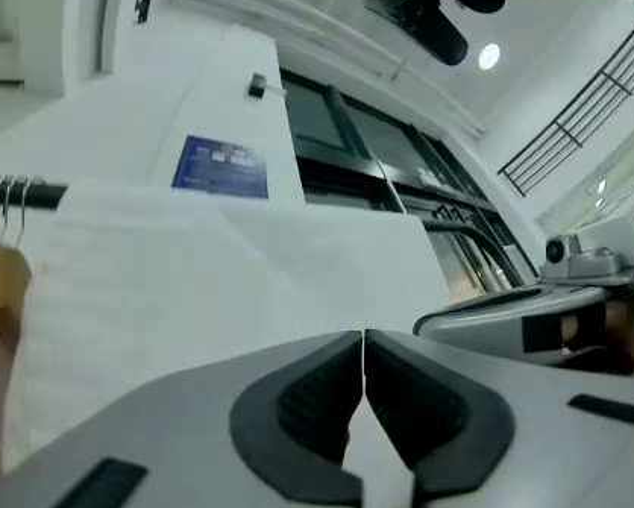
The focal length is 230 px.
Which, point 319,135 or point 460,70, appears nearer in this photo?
point 319,135

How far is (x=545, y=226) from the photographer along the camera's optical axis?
3284mm

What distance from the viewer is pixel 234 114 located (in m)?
0.92

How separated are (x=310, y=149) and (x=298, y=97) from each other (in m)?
1.48

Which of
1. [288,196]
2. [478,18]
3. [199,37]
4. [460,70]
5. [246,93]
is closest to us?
[288,196]

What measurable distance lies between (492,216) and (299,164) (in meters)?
3.13

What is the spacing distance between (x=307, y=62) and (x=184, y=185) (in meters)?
2.85

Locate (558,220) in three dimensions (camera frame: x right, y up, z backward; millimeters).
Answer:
(4838, 507, -3060)

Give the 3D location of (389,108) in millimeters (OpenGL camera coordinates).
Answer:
(1118, 2387, -3158)

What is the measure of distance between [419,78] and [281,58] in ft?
7.42

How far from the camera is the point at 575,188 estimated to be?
8.398ft

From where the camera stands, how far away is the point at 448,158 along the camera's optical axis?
359.7 cm

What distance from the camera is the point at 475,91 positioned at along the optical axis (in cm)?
327.0

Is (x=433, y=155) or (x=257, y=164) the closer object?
(x=257, y=164)

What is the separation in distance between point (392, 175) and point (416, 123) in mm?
2630

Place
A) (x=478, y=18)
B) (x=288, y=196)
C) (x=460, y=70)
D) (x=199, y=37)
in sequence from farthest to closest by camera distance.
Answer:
(x=460, y=70)
(x=478, y=18)
(x=199, y=37)
(x=288, y=196)

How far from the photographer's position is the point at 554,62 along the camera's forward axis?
2.19m

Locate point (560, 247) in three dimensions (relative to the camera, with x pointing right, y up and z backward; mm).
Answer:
(169, -2, -108)

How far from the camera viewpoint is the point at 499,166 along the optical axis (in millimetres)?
3785

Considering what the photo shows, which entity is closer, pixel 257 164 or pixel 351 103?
pixel 257 164

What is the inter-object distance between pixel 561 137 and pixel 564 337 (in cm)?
571.3

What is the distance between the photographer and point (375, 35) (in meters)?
2.38

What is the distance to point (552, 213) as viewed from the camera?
3052mm
